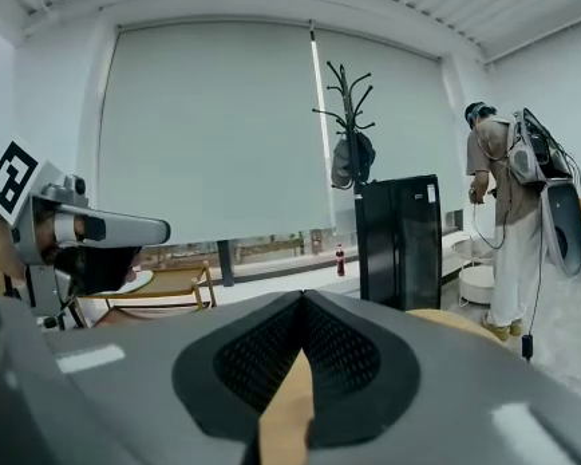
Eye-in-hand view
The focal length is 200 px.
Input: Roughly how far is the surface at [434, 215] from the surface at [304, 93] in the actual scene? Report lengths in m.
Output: About 1.268 m.
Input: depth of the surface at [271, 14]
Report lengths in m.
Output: About 1.076 m.
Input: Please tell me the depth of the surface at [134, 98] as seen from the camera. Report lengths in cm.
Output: About 107.5 cm.
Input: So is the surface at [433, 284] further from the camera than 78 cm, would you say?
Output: Yep.
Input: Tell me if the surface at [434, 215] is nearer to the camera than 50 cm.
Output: Nope.
